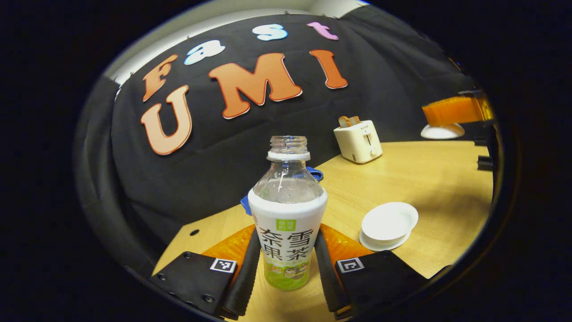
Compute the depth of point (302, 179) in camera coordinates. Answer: about 3.6 inches
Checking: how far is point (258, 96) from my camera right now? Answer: about 20.4 inches
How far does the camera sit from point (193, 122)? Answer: about 18.4 inches
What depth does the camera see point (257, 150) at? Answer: about 22.4 inches
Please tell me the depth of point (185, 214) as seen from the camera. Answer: about 20.5 inches
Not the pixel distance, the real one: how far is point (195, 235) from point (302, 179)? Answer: about 21.3 inches
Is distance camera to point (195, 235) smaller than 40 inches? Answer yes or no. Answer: yes
